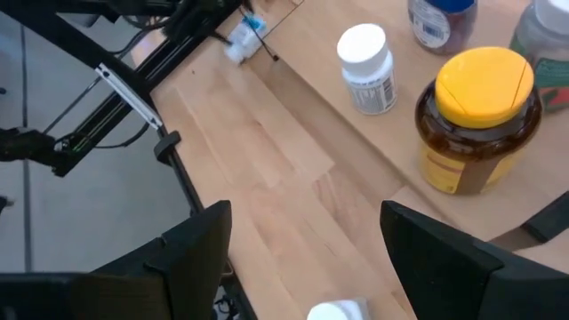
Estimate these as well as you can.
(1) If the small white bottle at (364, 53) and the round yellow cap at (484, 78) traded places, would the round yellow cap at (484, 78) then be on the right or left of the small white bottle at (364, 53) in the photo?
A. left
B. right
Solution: A.
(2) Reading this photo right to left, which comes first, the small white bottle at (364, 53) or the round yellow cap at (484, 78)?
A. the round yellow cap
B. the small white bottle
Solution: A.
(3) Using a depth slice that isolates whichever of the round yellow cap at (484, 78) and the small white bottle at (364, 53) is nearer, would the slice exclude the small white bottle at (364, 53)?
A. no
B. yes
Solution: B.
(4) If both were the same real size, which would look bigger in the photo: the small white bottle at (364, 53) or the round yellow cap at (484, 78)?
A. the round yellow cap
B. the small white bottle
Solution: A.
